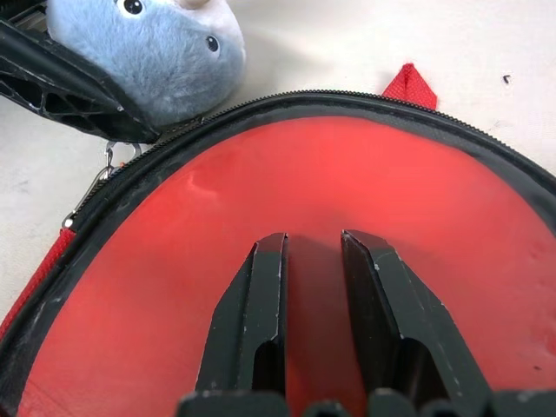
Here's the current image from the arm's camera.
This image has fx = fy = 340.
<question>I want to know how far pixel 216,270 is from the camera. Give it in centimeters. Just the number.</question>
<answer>10.5</answer>
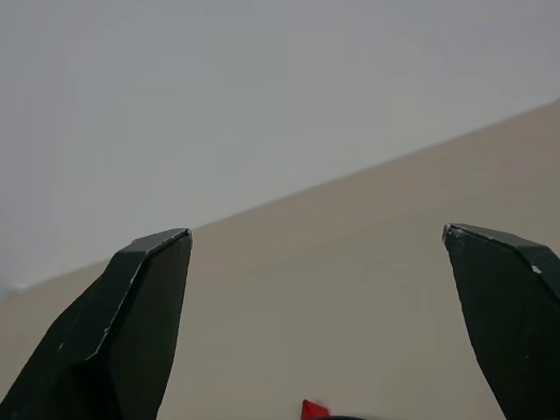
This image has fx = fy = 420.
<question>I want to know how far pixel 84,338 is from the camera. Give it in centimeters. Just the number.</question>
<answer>6.0</answer>
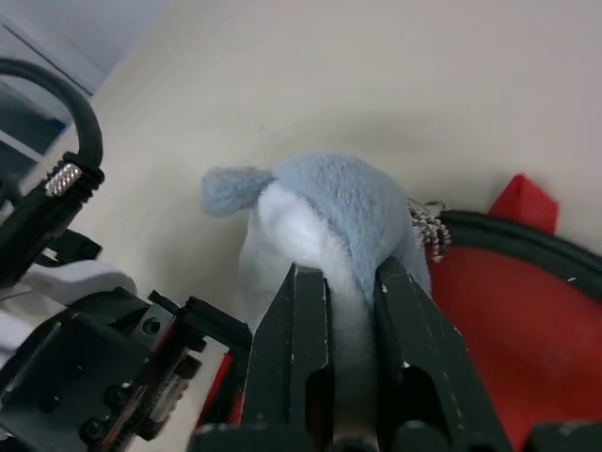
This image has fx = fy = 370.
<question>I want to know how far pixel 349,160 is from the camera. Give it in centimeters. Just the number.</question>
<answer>9.8</answer>
